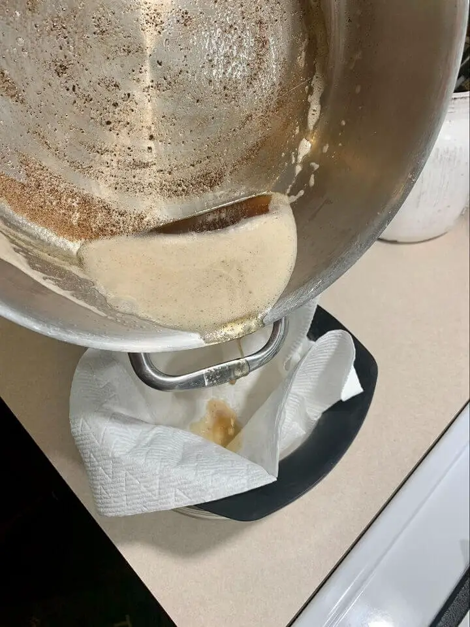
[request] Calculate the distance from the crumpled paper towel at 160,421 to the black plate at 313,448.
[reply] About 11.8 cm apart.
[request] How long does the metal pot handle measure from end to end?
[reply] 9.6 cm.
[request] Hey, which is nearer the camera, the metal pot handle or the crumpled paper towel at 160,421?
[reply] The metal pot handle is in front.
